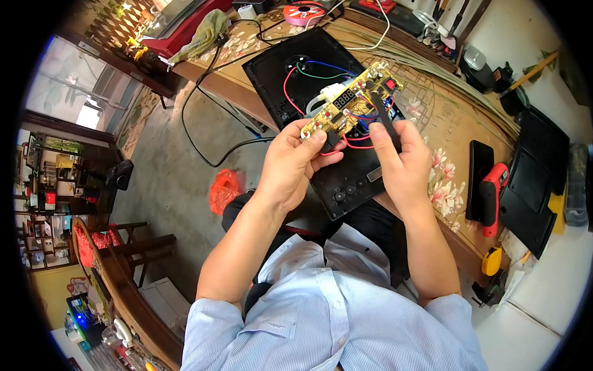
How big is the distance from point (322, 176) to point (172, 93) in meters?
1.66

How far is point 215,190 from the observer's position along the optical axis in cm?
110.2

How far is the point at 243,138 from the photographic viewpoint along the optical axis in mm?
1165

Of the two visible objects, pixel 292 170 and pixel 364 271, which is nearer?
pixel 292 170

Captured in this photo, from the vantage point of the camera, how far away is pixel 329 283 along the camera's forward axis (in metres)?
0.27

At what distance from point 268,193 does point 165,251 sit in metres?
1.56

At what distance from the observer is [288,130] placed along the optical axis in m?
0.25

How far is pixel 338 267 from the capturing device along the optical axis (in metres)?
0.35

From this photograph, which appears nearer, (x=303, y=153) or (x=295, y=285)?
(x=303, y=153)

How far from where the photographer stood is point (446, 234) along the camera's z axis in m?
0.28

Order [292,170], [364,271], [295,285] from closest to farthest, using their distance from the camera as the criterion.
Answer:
[292,170], [295,285], [364,271]

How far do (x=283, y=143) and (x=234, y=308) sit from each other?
0.27 metres

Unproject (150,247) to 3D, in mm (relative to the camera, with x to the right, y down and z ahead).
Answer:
(-1361, 560, 1331)

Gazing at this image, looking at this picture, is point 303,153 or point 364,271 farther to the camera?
point 364,271

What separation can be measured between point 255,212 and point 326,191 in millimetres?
119

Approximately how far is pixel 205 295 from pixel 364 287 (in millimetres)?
258

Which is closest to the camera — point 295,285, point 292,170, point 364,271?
point 292,170

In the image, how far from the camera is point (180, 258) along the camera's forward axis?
1201 millimetres

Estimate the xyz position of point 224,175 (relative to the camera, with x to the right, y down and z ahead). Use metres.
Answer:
(-0.432, -0.063, 1.099)

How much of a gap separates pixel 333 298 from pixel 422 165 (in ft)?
0.77

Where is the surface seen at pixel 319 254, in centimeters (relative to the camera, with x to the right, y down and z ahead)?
(4.7, 14.5, 38.5)

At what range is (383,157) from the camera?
0.659ft

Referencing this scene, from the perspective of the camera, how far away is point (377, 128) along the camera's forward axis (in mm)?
195
